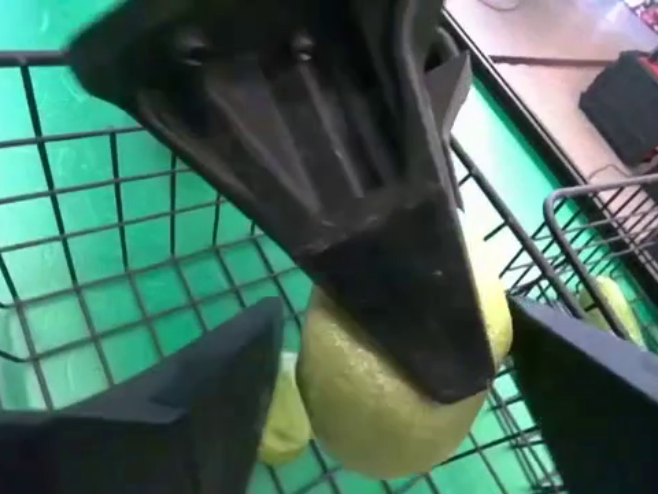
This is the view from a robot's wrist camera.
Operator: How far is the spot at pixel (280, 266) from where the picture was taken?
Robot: 29 centimetres.
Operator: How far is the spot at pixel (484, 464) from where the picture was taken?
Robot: 26 centimetres.
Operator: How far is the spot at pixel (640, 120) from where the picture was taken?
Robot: 240 centimetres.
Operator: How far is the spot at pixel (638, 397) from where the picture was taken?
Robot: 6 centimetres.
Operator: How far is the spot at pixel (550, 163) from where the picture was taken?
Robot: 46 centimetres.
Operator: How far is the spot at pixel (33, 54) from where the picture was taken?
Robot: 15 centimetres.
